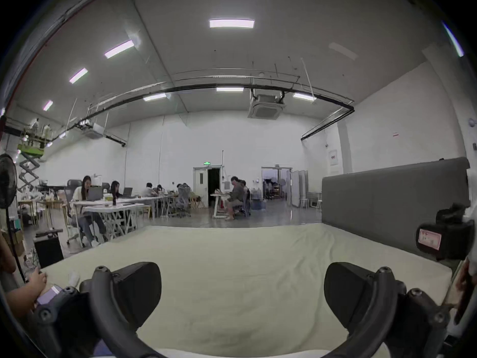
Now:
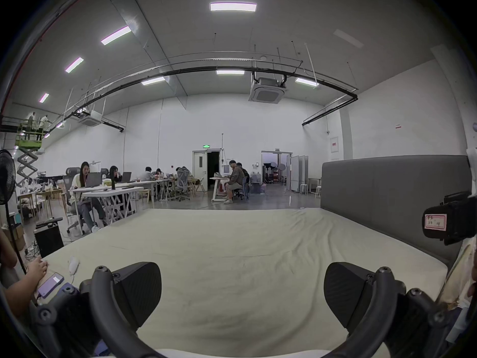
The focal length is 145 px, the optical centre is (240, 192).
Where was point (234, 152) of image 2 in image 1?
[234, 168]
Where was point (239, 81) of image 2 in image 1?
[238, 98]
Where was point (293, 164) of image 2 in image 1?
[293, 179]
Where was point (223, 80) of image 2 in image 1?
[223, 97]
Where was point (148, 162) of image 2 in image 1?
[149, 178]
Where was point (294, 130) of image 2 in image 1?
[293, 145]
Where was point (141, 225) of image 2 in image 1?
[141, 242]
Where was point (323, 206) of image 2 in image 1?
[325, 220]
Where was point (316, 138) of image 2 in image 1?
[315, 152]
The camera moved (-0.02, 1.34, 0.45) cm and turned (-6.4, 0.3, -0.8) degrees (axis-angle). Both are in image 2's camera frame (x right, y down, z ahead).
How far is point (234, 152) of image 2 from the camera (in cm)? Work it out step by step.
Same point in image 1: (234, 168)
Lens distortion: small
Corrected for the turn = (234, 168) rotated by (6.4, -0.3, 0.8) degrees = (234, 151)
Parallax in y = 151 - 152 = -1 px, too small to triangulate
Depth by eye ≈ 705.0 cm
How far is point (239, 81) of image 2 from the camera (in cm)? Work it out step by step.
Same point in image 1: (238, 98)
Lens distortion: too large to triangulate
Depth by eye ≈ 553.1 cm
